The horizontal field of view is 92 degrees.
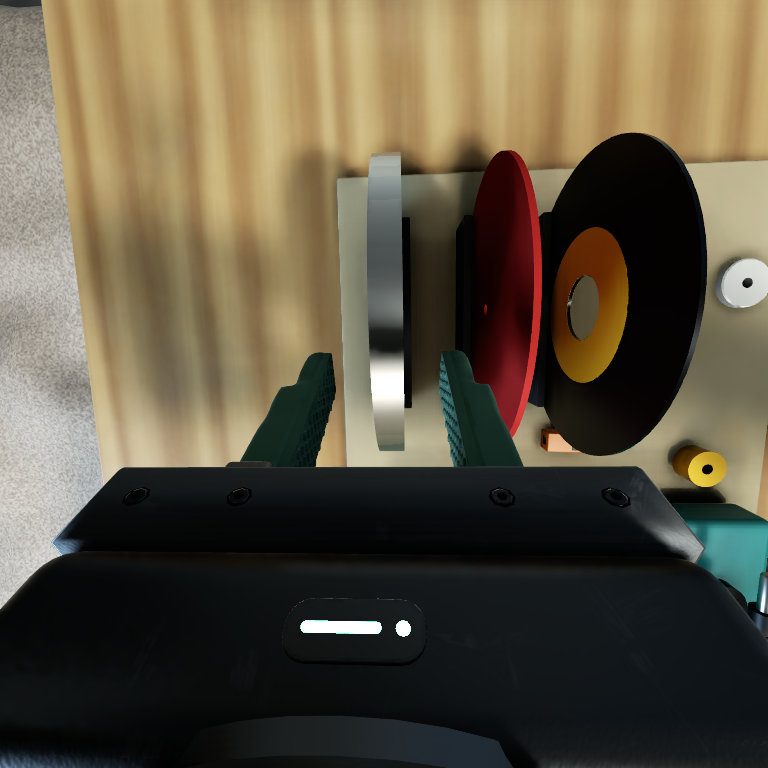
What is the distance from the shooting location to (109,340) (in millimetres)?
336

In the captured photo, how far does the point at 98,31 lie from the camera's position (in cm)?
30.2

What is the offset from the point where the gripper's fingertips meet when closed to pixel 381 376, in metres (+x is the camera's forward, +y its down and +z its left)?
(-0.008, 0.002, 0.002)

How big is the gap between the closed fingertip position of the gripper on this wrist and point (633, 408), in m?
0.12

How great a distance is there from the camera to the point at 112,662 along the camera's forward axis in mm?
47

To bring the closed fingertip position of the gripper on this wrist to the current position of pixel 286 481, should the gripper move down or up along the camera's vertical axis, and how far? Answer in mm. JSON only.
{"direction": "down", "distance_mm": 25}

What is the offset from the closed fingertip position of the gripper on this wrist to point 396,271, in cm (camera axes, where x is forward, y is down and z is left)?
(-1.9, -3.9, -0.4)

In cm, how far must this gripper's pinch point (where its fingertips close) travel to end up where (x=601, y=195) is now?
15.5

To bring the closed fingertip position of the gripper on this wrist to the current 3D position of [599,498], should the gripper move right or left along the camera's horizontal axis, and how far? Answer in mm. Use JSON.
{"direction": "right", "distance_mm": 39}

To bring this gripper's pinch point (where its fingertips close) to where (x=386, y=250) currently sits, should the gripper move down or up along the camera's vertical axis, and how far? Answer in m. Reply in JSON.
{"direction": "up", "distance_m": 0.047}

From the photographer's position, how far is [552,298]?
0.26m

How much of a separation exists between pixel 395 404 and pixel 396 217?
0.255ft

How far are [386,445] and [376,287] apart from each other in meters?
0.09

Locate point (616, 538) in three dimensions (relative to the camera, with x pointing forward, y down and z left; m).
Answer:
(0.061, 0.025, -0.038)

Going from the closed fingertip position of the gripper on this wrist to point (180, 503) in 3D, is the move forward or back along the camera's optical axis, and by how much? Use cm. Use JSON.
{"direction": "back", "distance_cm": 9.3}

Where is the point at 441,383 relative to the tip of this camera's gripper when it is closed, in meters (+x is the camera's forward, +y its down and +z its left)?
(-0.010, 0.005, -0.023)

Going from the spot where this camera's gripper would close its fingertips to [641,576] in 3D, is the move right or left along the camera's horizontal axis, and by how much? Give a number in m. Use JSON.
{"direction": "right", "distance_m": 0.037}

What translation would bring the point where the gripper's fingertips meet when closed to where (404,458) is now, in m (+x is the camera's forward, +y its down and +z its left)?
(0.166, 0.072, -0.017)

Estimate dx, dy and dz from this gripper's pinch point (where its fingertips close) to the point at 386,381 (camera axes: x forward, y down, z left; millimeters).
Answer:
(-7, 4, 0)
